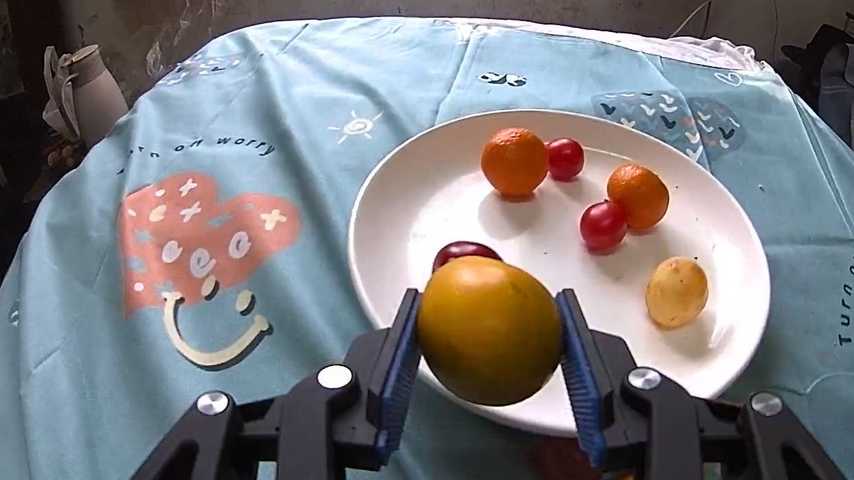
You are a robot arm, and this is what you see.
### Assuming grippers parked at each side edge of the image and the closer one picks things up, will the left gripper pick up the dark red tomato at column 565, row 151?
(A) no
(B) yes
(A) no

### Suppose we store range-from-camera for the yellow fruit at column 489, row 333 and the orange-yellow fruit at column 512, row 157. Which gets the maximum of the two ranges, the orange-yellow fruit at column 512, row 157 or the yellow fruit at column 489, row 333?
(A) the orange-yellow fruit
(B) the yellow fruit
(A) the orange-yellow fruit

